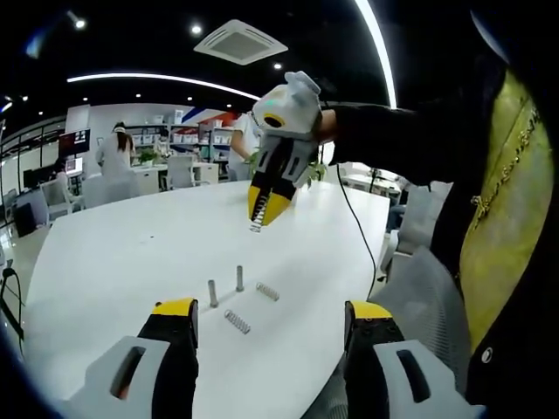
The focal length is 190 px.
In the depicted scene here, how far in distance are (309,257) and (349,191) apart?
4.536 feet

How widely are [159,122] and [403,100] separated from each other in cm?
602.4

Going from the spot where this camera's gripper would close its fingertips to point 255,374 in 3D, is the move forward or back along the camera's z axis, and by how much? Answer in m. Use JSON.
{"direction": "forward", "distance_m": 0.065}

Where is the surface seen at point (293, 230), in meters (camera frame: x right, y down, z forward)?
(0.066, 0.045, 0.673)

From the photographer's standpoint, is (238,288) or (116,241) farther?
(116,241)

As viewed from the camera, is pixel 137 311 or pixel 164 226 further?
pixel 164 226

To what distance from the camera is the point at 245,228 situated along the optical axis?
64.5 cm

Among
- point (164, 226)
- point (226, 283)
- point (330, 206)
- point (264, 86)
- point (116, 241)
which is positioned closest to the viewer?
point (226, 283)

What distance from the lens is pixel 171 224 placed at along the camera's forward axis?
0.598 meters

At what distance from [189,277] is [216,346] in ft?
0.602

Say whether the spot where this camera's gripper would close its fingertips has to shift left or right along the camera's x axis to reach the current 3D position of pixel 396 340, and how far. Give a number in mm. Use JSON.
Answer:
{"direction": "right", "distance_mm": 56}

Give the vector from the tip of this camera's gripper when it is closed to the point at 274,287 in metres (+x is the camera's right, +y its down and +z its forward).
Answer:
(-0.004, 0.089, 0.253)

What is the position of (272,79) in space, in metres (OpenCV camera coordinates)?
(-0.065, -3.203, 3.430)

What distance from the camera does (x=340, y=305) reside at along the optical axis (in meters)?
0.326

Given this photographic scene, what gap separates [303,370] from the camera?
192mm

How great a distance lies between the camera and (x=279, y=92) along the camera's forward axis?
7.12 inches

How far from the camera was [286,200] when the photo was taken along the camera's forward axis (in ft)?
0.772

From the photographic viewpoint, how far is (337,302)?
0.334 metres

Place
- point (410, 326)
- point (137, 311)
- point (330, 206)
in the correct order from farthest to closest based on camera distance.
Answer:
point (330, 206), point (137, 311), point (410, 326)

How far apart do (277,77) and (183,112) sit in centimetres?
297.8

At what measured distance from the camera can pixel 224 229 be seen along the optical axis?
2.021ft

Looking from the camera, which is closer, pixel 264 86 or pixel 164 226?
pixel 164 226

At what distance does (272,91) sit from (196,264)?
1.294 feet

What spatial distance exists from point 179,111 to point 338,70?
4361 millimetres

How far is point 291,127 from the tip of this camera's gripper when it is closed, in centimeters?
18.8

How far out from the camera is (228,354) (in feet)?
0.679

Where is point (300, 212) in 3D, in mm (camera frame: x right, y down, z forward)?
(120, -24, 881)
